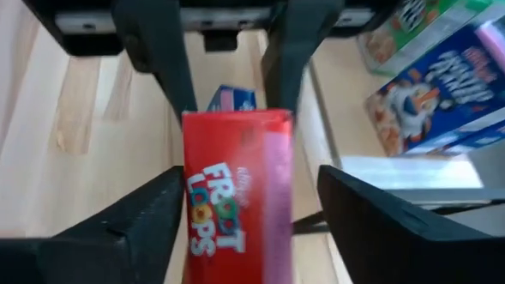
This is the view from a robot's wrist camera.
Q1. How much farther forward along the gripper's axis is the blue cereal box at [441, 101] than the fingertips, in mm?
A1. 139 millimetres

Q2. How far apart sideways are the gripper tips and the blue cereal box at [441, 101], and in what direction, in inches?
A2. Right by 6.8 inches

